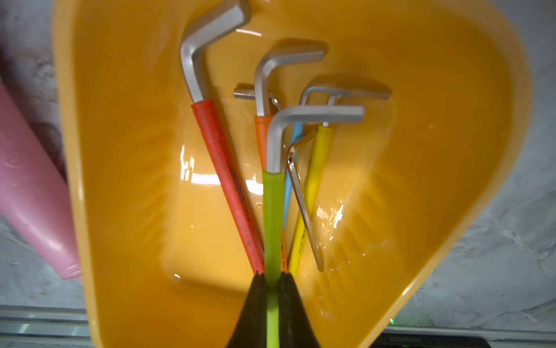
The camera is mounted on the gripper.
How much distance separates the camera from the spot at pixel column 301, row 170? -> ~5.7 in
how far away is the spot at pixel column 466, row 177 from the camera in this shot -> ~3.4 in
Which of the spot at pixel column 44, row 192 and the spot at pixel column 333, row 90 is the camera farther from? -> The spot at pixel column 44, row 192
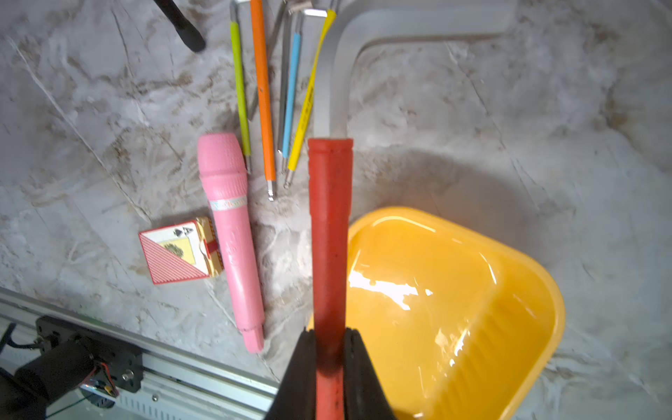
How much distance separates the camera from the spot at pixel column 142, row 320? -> ~13.3 in
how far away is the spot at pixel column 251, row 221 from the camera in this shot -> ~10.8 in
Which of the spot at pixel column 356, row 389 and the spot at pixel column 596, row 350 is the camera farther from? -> The spot at pixel column 596, row 350
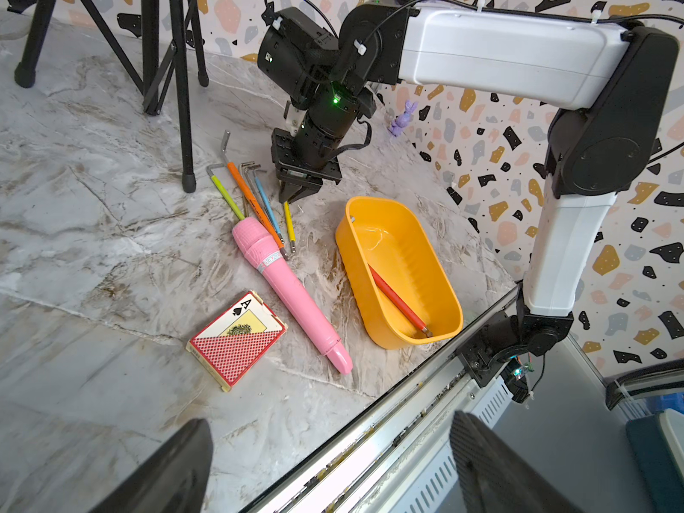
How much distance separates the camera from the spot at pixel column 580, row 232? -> ~14.0 in
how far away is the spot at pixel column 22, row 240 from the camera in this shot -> ~10.8 in
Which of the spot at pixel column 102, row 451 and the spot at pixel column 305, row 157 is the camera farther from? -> The spot at pixel column 305, row 157
